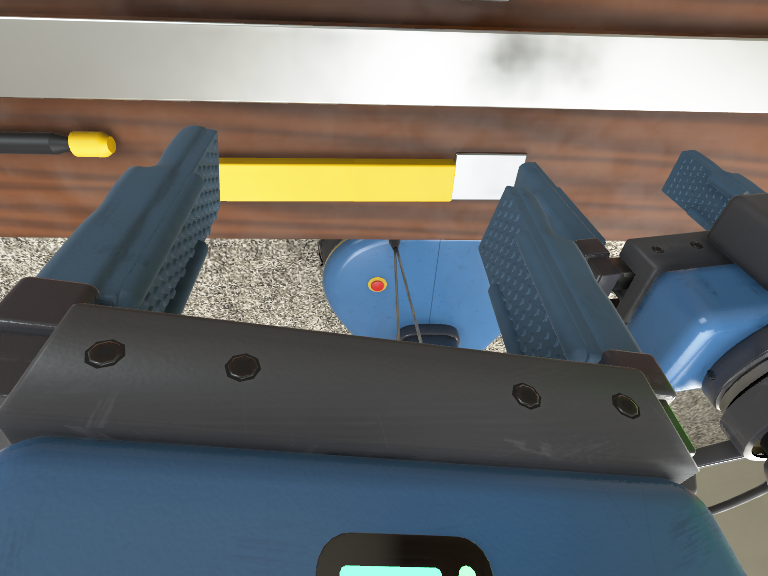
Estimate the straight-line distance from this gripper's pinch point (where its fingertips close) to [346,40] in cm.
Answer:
19.2

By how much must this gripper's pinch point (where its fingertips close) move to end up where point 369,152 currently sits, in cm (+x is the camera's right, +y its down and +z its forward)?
(-0.4, -7.8, 20.2)

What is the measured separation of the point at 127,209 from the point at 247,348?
5.5 cm

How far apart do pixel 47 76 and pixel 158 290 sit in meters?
0.303

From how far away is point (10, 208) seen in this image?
1.219 feet

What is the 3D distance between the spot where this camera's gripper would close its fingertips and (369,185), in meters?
0.212

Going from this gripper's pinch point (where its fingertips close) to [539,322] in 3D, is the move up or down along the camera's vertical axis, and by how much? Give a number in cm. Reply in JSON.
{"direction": "down", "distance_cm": 4.1}

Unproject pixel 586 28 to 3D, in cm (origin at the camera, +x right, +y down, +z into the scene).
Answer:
(14.1, -18.0, 30.1)

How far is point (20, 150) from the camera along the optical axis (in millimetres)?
324

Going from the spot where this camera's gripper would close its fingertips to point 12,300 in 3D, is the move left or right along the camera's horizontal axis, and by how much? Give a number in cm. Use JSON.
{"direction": "left", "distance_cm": 5.3}

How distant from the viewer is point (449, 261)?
1060 mm

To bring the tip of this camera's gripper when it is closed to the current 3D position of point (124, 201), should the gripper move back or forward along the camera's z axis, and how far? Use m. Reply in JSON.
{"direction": "back", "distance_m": 0.053}

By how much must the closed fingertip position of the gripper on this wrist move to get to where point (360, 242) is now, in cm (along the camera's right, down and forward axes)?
(-4.8, -7.5, 86.9)

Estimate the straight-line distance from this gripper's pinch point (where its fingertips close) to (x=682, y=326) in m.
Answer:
0.125

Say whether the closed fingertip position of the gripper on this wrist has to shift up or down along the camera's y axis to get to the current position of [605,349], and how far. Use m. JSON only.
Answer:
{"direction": "down", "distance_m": 0.046}

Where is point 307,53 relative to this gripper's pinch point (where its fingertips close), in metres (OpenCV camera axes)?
(-0.044, -0.126, 0.142)

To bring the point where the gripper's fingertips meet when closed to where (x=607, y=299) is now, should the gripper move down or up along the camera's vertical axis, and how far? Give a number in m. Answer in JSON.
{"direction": "down", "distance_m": 0.035}

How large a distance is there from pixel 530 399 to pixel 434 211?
33.4cm

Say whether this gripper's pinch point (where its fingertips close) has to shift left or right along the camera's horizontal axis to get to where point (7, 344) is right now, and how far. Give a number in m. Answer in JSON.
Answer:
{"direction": "left", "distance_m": 0.050}

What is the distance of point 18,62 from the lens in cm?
28.9
